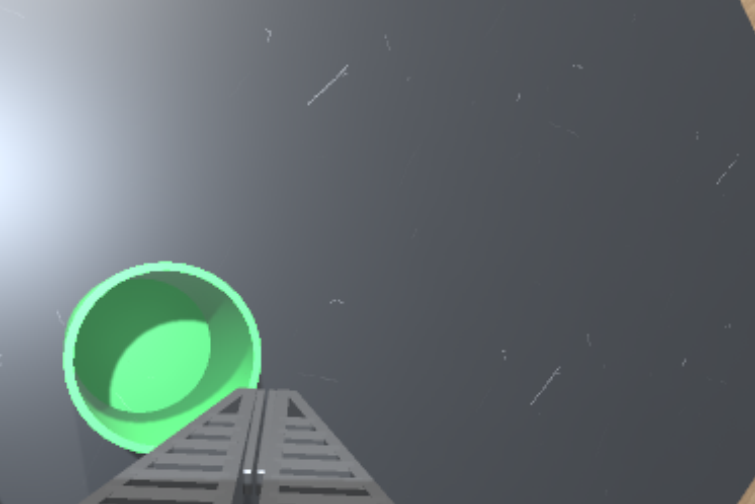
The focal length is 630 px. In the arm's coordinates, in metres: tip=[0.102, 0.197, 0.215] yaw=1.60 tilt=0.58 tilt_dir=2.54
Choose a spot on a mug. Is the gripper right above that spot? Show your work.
Mug: at (156, 351)
Going straight down, the gripper lands at: (171, 355)
Gap right in the image: about -0.007 m
Gap up in the image: about 0.002 m
Image right, in the arm's axes = (cos(yaw), sin(yaw)) = (cos(1.60), sin(1.60)) = (-0.029, 1.000)
Image up, in the arm's axes = (-sin(yaw), cos(yaw)) = (-1.000, -0.029)
Move = gap right * image right + gap up * image up = -0.007 * (-0.029, 1.000) + 0.002 * (-1.000, -0.029) = (-0.002, -0.007) m
New position = tip + move = (0.102, 0.197) + (-0.002, -0.007) = (0.100, 0.190) m
Length of the move = sqrt((-0.002)^2 + (-0.007)^2) = 0.007 m
Lined up (within 0.02 m)? 0.007 < 0.02, so yes
